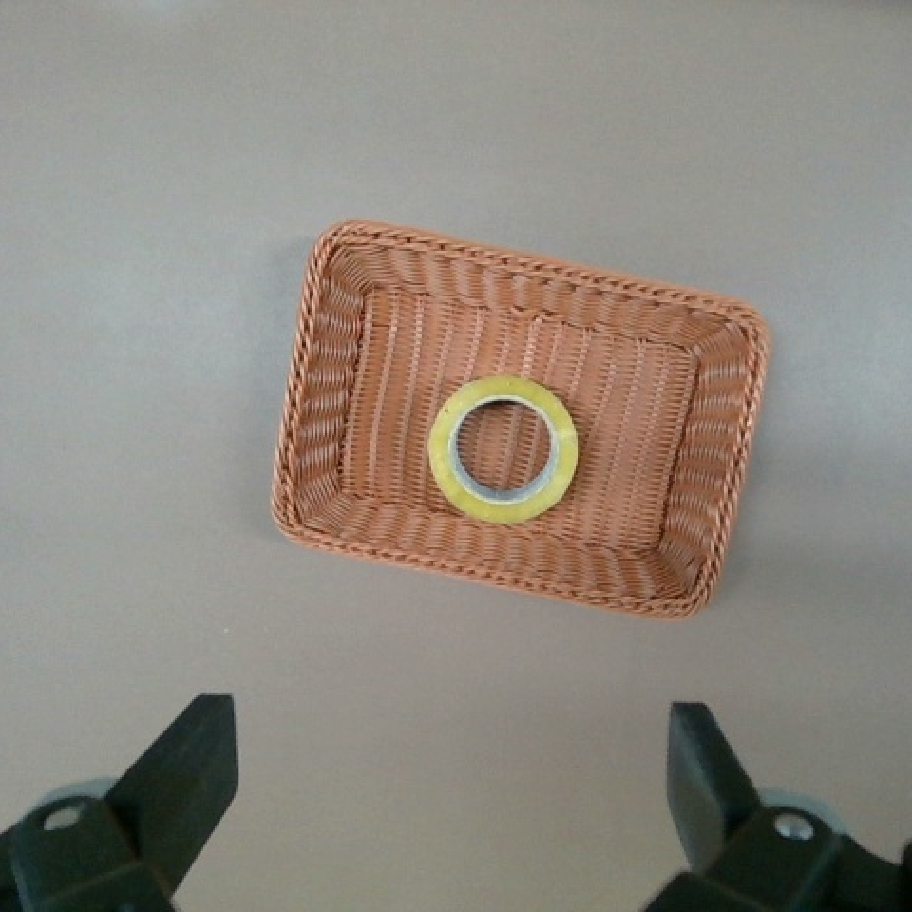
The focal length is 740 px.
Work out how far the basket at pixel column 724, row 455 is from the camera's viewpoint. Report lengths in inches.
21.8
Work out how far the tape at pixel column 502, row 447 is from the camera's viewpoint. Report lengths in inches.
24.0
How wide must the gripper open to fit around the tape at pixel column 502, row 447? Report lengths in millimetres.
115
